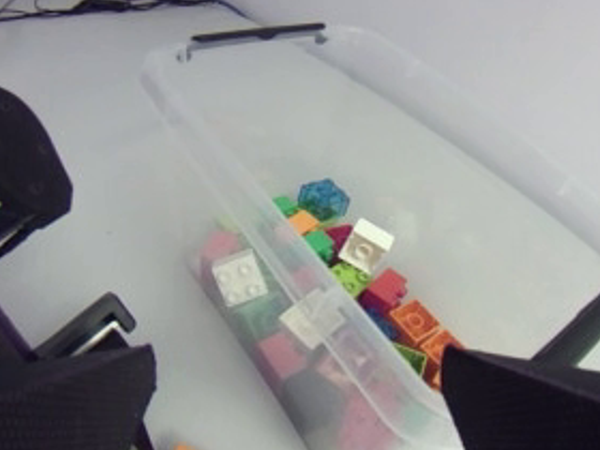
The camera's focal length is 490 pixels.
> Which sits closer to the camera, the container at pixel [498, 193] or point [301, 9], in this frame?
the container at pixel [498, 193]
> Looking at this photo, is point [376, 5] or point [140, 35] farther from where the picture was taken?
point [140, 35]
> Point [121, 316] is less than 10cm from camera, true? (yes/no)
no
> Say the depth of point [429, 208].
33.5cm
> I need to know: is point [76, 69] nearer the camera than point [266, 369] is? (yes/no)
no
